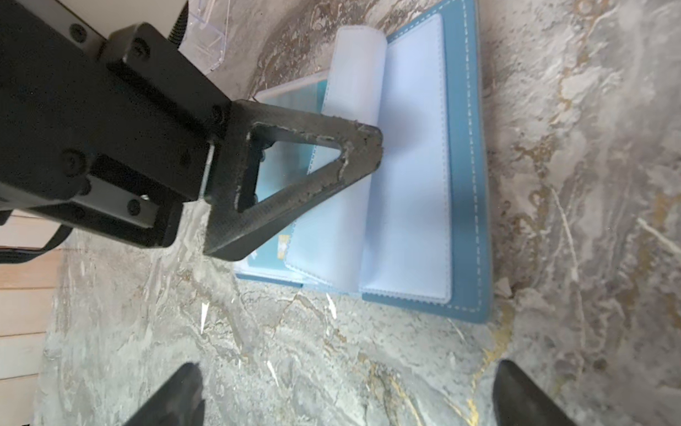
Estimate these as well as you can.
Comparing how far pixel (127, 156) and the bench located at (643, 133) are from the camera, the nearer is the bench located at (643, 133).
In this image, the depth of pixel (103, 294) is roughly 0.435 m.
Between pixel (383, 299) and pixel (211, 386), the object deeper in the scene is pixel (211, 386).
